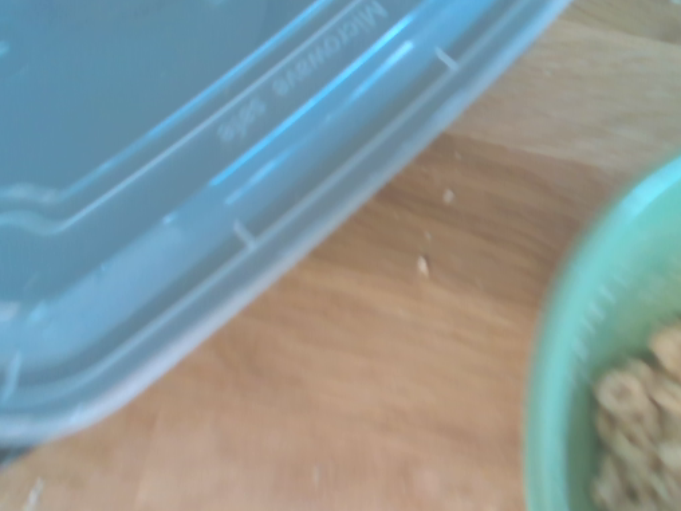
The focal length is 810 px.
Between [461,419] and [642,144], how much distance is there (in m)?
0.106

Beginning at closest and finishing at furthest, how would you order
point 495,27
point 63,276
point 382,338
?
point 63,276
point 495,27
point 382,338

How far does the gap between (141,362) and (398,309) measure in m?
0.085

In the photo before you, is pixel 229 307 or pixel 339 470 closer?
pixel 229 307

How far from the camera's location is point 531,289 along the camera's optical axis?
9.31 inches

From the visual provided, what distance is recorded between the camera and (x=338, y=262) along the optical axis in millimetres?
234

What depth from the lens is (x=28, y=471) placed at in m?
0.210

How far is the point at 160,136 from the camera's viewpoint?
178mm

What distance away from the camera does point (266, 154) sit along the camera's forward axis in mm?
182

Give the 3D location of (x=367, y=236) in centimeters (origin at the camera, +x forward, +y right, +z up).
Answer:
(23.7, 0.8, 0.6)

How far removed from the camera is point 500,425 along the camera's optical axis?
8.80 inches

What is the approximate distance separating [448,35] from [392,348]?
0.086 meters

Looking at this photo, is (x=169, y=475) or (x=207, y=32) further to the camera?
(x=169, y=475)

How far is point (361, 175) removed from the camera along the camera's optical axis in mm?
188

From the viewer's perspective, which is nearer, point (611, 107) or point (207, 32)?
point (207, 32)

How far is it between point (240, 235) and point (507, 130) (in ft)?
0.361

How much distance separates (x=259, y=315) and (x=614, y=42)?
0.483 ft

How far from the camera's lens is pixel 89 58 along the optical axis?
18.1 cm

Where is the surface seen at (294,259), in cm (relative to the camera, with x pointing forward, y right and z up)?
(18.2, -1.0, -0.1)

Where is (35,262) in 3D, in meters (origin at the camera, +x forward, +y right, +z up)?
(0.168, -0.062, -0.001)

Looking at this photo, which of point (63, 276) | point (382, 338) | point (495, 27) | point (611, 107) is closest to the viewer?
point (63, 276)

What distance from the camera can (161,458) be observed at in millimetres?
213

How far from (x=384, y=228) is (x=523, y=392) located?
0.061 m
